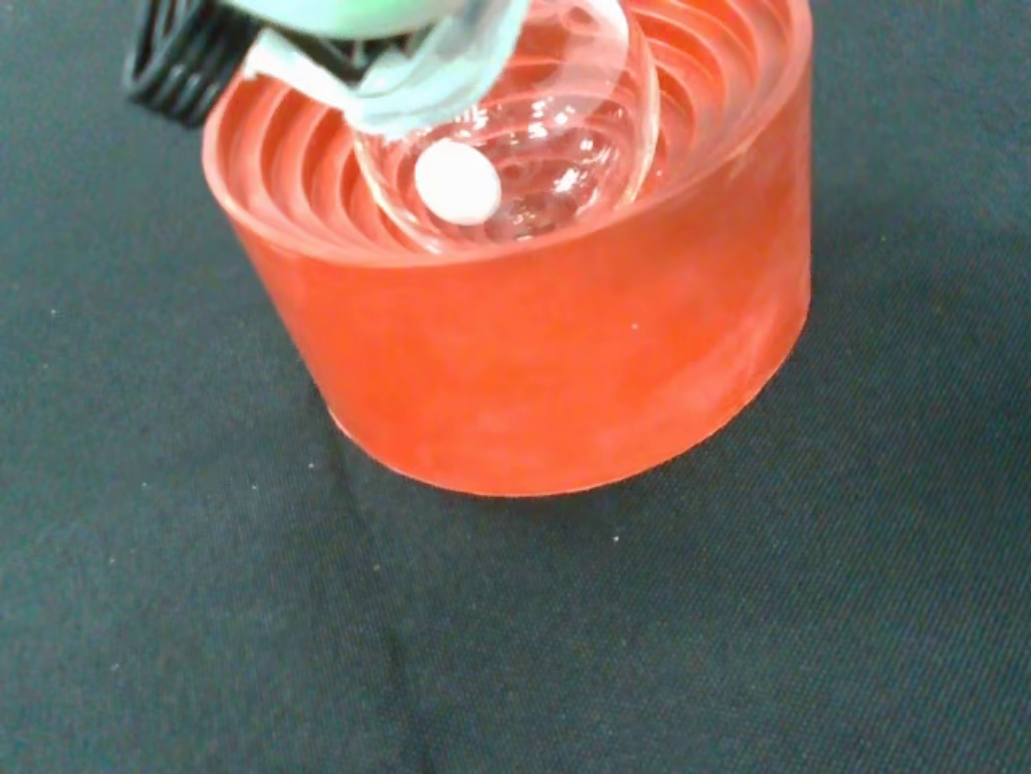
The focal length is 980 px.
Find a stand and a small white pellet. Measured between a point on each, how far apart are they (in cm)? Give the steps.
Stand: pixel (534, 355), depth ~ 13.6 cm
Small white pellet: pixel (456, 179), depth ~ 14.3 cm
Difference across the image ~ 2.8 cm
Depth difference = 14.3 - 13.6 = 0.7 cm
Total distance = sqrt(difference across the image**2 + depth difference**2) = sqrt(2.8**2 + 0.7**2) = 2.9 cm
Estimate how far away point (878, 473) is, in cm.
15.1
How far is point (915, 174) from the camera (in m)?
0.19
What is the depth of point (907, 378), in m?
0.16
